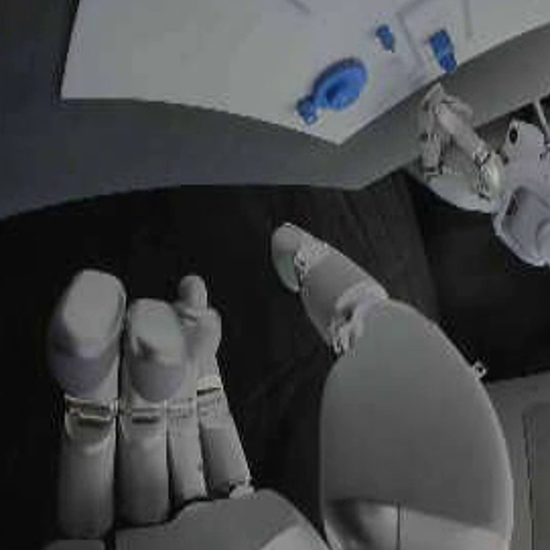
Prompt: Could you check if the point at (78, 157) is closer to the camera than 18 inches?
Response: Yes.

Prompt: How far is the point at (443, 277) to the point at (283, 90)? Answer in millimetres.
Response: 2617 millimetres or so.

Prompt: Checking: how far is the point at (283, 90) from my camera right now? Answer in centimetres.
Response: The camera is 26.2 centimetres from the point at (283, 90).

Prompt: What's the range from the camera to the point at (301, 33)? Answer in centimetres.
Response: Maybe 19.6 centimetres.

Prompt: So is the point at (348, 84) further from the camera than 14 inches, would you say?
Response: No.

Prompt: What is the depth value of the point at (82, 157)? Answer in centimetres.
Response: About 20.1 centimetres from the camera.

